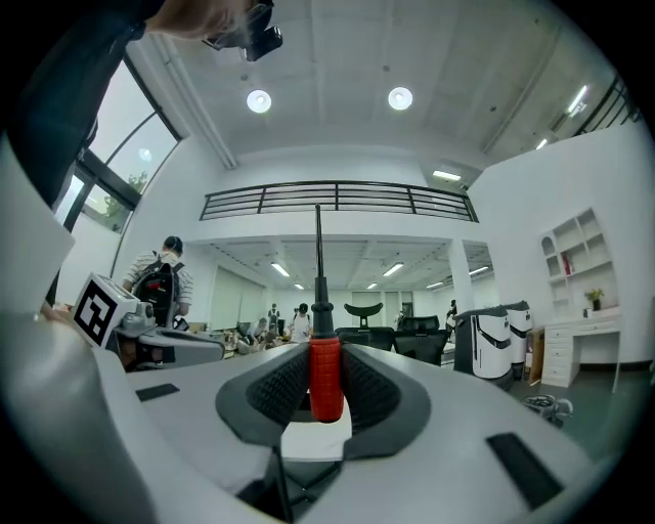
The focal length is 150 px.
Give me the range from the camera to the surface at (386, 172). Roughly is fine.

About 3.17 metres

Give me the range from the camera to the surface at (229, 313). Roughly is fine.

About 4.33 metres

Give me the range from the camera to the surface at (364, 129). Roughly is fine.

About 2.93 metres

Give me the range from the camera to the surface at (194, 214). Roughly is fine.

About 2.72 metres

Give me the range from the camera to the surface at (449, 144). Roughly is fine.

About 3.09 metres

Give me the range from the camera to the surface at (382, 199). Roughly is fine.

About 2.82 metres

